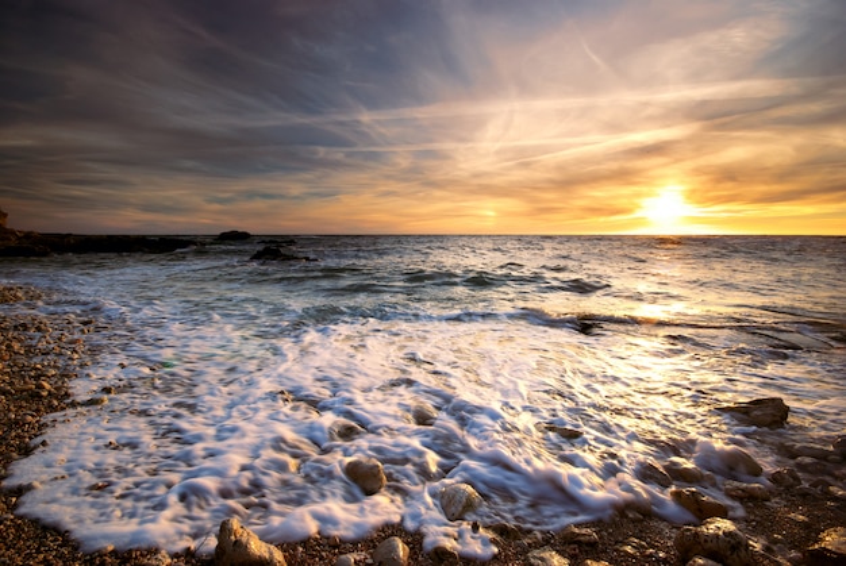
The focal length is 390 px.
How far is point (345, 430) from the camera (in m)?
3.819
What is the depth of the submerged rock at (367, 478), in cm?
302.0
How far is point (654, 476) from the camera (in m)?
3.206
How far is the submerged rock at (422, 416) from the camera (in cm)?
419.9
